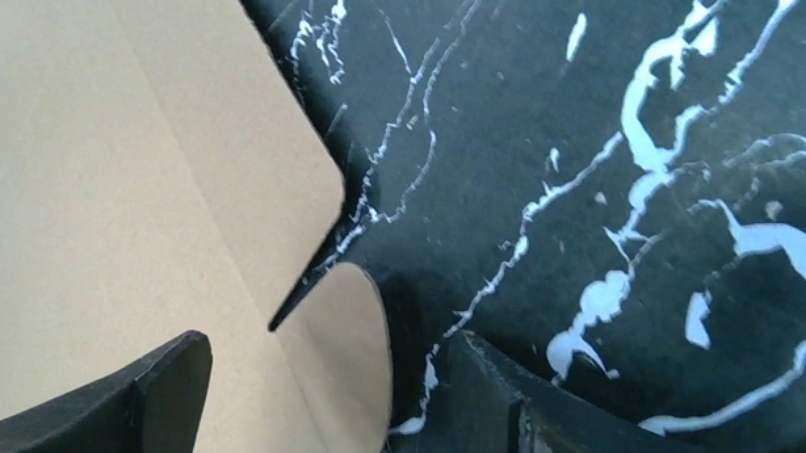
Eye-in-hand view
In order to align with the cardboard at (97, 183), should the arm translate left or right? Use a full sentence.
Aligning the TCP with the cardboard at (97, 183) requires a shift to the left.
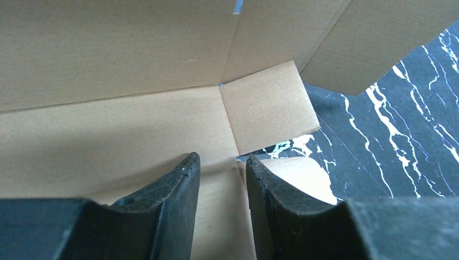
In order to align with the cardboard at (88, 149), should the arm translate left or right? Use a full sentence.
Aligning the TCP with the cardboard at (88, 149) requires a shift to the left.
